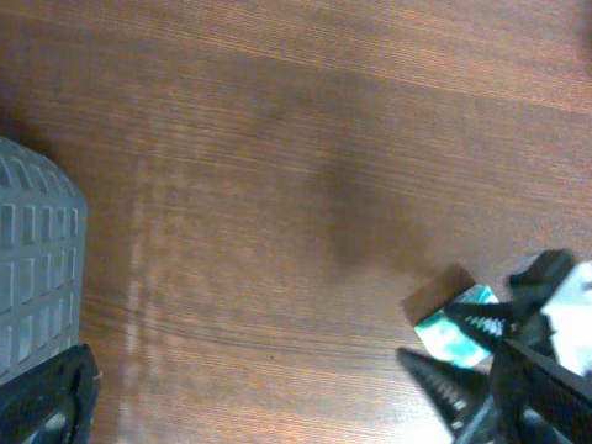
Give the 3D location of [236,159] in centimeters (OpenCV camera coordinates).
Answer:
(-5.5, -5.8, 37.2)

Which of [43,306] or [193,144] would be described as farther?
[193,144]

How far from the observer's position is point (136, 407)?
0.370m

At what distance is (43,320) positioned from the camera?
28.4cm

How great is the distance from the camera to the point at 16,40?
363mm

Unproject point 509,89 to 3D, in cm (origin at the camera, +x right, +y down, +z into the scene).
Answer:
(20.6, -12.8, 38.2)

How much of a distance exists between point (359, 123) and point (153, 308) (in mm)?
258

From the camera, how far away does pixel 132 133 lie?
368mm

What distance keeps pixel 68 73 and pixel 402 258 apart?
354mm

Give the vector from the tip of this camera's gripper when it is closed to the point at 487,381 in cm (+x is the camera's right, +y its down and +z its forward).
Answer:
(11.6, 6.2, 14.4)

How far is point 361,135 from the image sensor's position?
37.7 cm

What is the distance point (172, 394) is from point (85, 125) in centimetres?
26.1

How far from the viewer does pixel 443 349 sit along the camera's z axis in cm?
35.5

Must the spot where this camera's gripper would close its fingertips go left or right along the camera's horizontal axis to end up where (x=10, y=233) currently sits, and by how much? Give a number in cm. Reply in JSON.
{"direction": "left", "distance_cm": 16.4}

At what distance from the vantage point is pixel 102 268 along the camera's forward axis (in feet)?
1.206

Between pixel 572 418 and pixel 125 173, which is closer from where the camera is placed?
pixel 572 418

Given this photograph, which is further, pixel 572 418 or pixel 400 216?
pixel 400 216

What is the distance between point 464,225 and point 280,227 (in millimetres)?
176

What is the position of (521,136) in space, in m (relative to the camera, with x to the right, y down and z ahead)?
(0.217, -0.083, 0.383)

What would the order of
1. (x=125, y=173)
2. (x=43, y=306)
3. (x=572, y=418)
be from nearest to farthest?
(x=572, y=418) < (x=43, y=306) < (x=125, y=173)

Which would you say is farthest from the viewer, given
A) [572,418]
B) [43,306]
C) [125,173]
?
[125,173]

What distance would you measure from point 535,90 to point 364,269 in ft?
0.788

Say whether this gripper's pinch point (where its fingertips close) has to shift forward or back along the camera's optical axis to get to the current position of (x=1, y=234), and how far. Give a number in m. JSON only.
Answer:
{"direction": "forward", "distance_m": 0.126}

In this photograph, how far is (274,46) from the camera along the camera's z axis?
373 mm

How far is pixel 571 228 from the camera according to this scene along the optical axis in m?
0.386

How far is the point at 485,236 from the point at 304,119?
20.6 cm

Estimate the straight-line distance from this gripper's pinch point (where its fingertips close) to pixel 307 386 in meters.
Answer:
0.307
